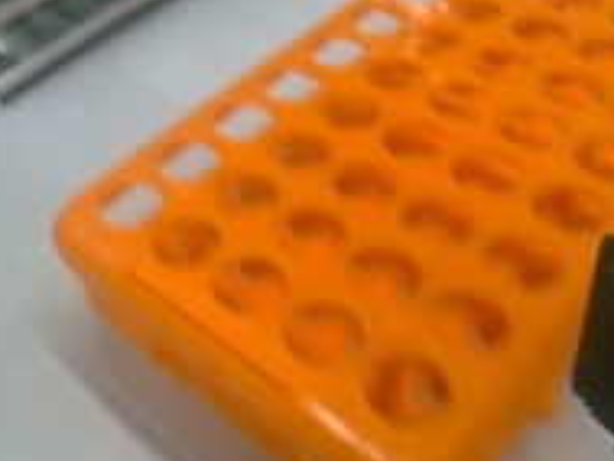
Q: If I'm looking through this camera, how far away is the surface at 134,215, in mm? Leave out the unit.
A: 200
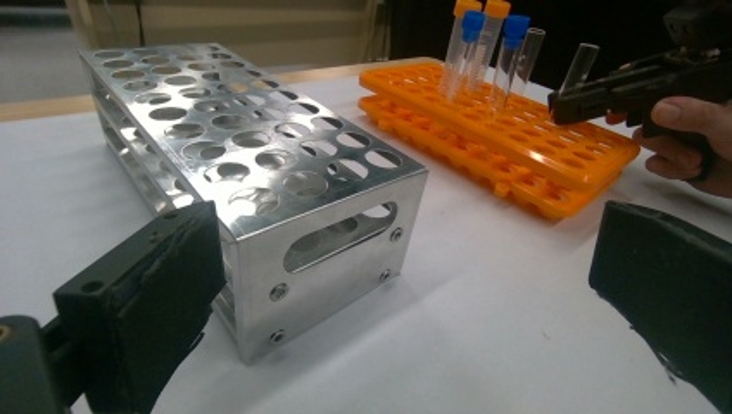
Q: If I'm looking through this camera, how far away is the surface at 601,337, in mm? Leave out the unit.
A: 206
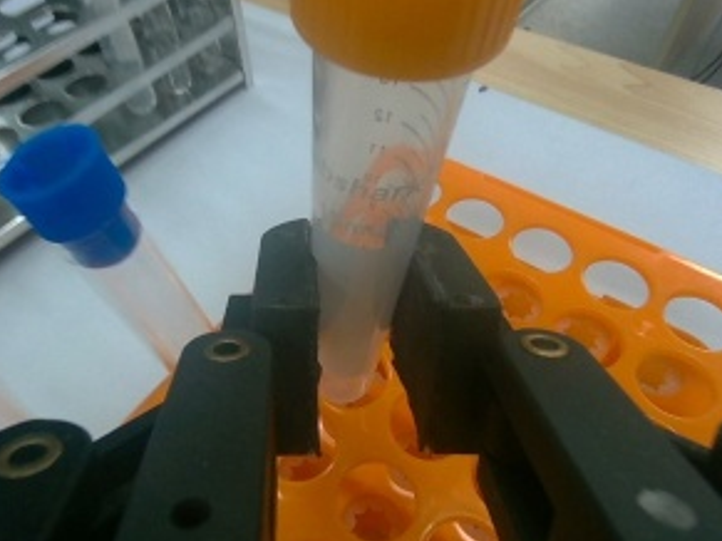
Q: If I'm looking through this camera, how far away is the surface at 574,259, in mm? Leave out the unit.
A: 165
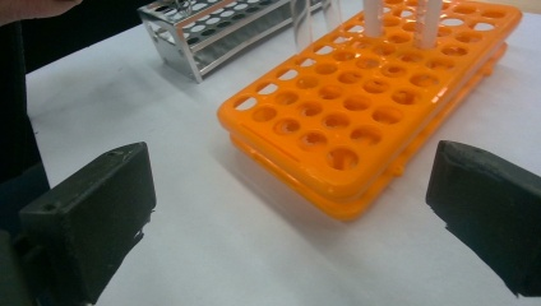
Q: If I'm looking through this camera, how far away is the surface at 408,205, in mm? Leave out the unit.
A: 182
